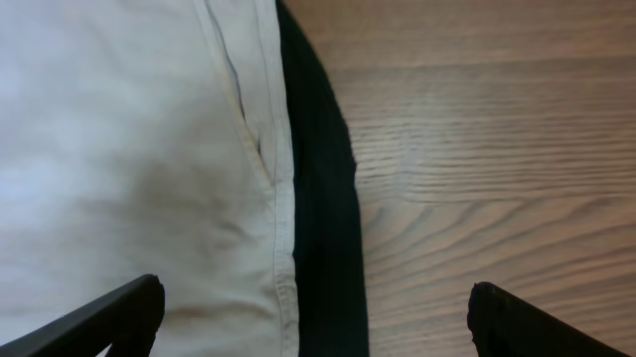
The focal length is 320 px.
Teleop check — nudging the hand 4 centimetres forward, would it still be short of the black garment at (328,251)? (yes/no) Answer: Yes
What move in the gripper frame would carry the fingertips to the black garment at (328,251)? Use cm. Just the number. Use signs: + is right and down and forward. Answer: 0.6, 5.9, 9.3
